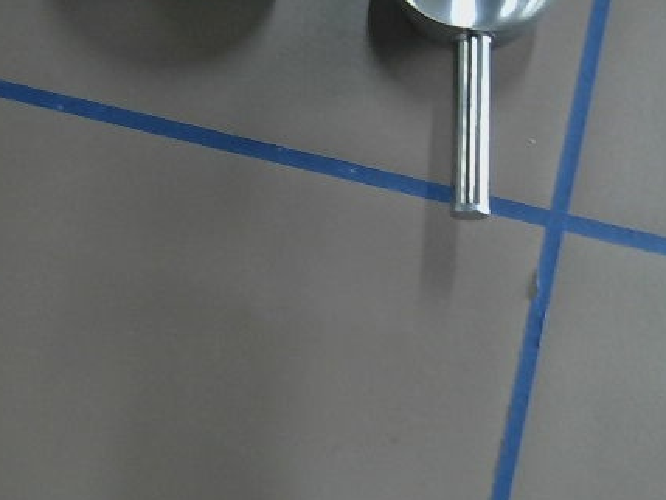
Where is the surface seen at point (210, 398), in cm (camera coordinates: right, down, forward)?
(-6.7, 8.1, 39.2)

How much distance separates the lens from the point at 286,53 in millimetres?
409

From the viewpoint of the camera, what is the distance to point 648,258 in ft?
1.322

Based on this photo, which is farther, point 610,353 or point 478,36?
point 610,353

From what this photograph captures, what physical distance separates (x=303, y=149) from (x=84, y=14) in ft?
0.487

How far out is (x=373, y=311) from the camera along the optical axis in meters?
0.397

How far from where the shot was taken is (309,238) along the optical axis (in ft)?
1.313

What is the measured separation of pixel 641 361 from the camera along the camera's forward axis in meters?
0.398

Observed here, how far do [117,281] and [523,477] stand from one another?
9.68 inches

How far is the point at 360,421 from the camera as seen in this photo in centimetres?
39.2

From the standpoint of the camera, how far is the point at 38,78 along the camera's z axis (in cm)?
40.5

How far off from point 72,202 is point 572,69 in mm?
294

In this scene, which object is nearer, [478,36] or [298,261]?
[478,36]

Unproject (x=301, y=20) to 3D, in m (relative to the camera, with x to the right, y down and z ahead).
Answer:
(-0.018, -0.132, 0.410)

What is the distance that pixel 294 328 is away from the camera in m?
0.396

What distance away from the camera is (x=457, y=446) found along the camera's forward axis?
0.392 m

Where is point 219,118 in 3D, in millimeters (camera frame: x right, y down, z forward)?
(-64, -74, 405)

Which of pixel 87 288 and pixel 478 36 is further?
pixel 87 288

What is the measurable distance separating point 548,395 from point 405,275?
0.332 ft

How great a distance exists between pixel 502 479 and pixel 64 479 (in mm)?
235

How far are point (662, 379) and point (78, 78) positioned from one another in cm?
36.7
